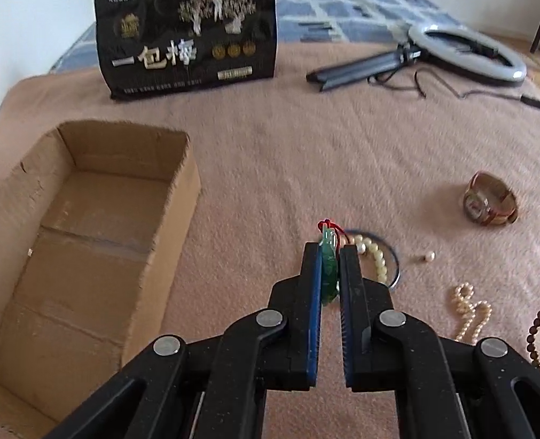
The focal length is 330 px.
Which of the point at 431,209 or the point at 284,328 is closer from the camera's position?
the point at 284,328

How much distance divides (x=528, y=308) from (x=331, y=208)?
0.20 metres

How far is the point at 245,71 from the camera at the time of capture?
400 mm

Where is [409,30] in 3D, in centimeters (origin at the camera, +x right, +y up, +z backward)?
(25.6, 35.4, -50.4)

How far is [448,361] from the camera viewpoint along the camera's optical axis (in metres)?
0.07

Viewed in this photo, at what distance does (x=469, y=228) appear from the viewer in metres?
0.27

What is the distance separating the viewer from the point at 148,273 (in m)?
0.18

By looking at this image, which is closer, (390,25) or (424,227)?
(424,227)

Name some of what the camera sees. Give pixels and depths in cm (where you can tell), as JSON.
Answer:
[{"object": "open cardboard box", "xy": [60, 250], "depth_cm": 25.6}, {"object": "pink blanket", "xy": [274, 164], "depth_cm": 32.1}, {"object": "green pendant", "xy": [327, 269]}]

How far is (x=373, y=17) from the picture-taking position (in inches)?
24.45

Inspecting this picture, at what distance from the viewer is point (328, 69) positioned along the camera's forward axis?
1.321 feet

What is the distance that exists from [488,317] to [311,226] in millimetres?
167

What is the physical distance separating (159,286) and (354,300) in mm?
159

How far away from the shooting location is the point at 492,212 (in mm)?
252

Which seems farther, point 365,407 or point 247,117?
point 247,117

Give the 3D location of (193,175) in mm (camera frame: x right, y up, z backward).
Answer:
(-65, 35, -267)

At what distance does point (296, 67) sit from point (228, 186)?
239 millimetres

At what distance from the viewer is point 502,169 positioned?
30.8 cm
